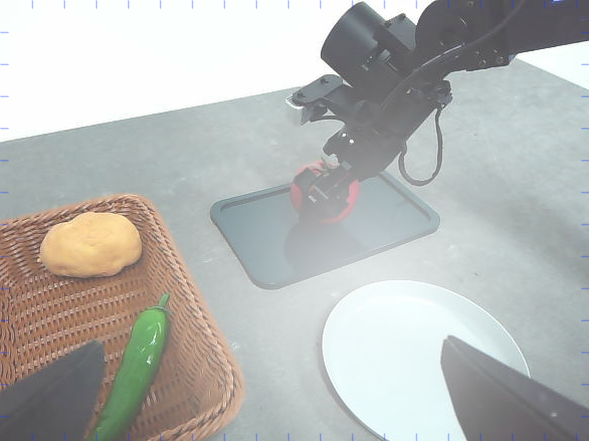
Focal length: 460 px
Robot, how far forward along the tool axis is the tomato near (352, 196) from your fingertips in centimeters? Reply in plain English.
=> About 42 centimetres, forward only.
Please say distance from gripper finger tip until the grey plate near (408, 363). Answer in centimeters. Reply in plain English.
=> That's about 34 centimetres.
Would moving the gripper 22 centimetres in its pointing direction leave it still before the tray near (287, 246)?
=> yes
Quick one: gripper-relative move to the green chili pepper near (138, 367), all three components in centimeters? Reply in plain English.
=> 11 centimetres left, 16 centimetres down and 21 centimetres forward to reach the green chili pepper near (138, 367).
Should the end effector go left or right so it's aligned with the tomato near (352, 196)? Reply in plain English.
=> That's right.
